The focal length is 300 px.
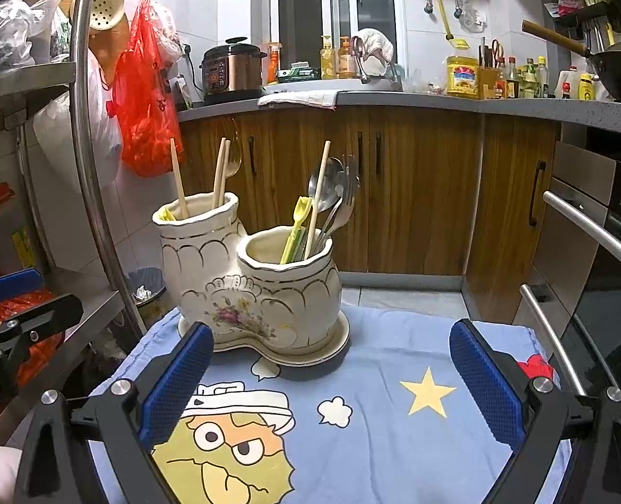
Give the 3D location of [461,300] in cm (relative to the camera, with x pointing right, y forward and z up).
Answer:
(63.8, 112.3, -21.2)

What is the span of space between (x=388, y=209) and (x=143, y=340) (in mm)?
940

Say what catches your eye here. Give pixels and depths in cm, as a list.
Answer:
- blue cartoon-print cloth [380, 432]: 20.3 cm
- yellow plastic utensil [297, 229]: 27.9 cm

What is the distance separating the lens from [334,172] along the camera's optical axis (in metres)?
0.27

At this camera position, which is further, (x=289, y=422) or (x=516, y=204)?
(x=516, y=204)

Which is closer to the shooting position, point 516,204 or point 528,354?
point 528,354

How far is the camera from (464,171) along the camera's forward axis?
3.033ft

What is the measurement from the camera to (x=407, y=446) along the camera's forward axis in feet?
0.61

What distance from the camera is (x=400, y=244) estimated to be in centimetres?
111.7

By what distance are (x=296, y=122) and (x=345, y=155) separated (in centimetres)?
21.3

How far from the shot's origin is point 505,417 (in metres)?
0.06

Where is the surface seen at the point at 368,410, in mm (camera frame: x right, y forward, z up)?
(48, 225, -138)

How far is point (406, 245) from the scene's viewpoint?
3.654ft

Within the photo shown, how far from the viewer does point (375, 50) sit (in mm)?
1076

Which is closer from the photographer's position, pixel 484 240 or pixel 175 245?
pixel 175 245

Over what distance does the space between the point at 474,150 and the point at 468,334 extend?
1.02m

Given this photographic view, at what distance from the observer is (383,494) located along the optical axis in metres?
0.15

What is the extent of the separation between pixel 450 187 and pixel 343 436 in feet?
3.21
